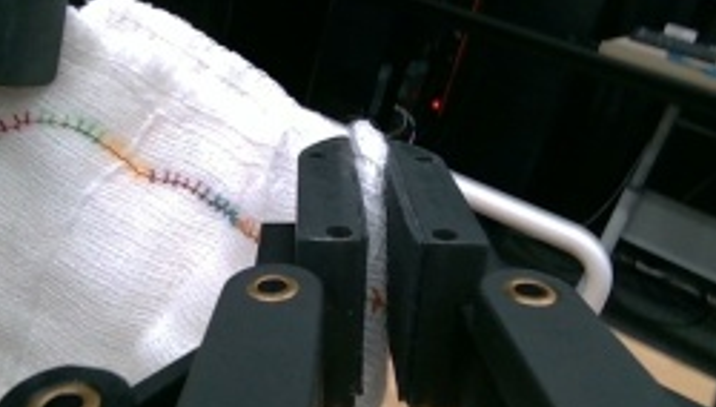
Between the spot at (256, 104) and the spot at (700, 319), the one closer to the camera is the spot at (256, 104).
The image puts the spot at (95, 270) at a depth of 125 millimeters.
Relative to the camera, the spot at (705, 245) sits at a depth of 1611 millimeters.
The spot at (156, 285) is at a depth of 124 millimeters.
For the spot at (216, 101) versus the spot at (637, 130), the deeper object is the spot at (637, 130).
